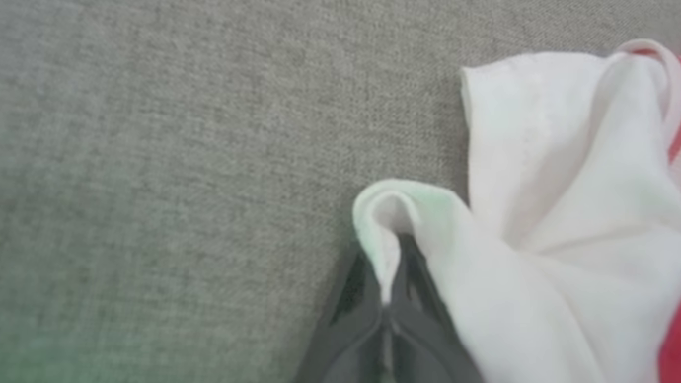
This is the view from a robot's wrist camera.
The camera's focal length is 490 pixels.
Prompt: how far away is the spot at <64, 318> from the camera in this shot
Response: Around 7.4 centimeters.

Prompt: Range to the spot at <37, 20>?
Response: Around 8.7 centimeters.

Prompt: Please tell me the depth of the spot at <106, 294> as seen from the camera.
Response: Around 7.6 centimeters.

